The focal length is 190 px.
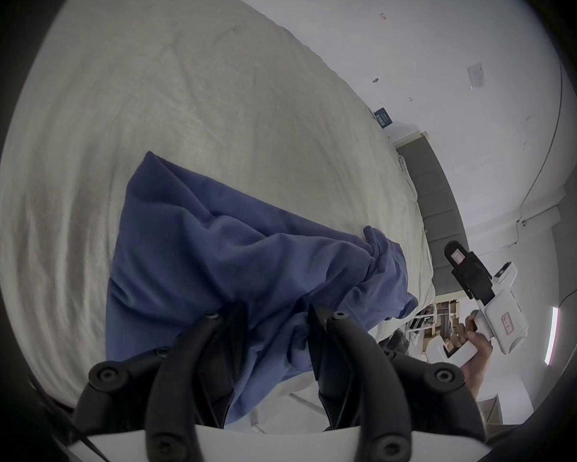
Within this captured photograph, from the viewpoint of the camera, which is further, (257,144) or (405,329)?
(405,329)

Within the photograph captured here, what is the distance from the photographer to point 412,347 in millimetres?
2523

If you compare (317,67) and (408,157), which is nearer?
(317,67)

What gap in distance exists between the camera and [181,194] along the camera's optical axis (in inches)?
4.08

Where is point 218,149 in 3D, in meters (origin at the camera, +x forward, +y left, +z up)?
(0.136, 0.057, 0.066)

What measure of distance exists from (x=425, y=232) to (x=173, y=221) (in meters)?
1.269

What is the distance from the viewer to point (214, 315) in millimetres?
83

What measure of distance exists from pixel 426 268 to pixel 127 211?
3.803ft

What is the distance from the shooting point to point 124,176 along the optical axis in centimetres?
8.0

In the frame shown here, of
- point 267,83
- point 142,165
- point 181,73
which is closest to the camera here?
point 142,165

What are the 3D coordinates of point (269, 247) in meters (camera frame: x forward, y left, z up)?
(0.121, 0.012, -0.011)

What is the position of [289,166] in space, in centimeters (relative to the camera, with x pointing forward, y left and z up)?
(20.0, -0.2, 7.1)

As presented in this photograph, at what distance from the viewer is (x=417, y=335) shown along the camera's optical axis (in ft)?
8.105

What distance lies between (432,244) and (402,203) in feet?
1.627

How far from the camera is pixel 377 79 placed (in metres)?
0.818

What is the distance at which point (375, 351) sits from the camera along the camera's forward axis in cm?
5.9

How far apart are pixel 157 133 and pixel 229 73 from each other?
0.450ft

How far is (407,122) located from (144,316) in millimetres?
1677

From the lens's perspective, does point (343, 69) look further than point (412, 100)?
No

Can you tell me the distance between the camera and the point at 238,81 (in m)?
0.170

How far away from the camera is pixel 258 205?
149mm

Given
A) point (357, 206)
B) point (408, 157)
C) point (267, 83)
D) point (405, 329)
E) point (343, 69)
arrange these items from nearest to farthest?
point (267, 83), point (357, 206), point (343, 69), point (408, 157), point (405, 329)

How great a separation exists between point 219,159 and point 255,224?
59 millimetres
